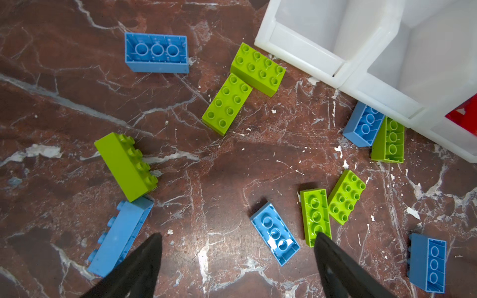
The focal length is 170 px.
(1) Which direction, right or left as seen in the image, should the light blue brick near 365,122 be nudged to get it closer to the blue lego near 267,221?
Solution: left
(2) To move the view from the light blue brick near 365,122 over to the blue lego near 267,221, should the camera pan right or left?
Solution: left
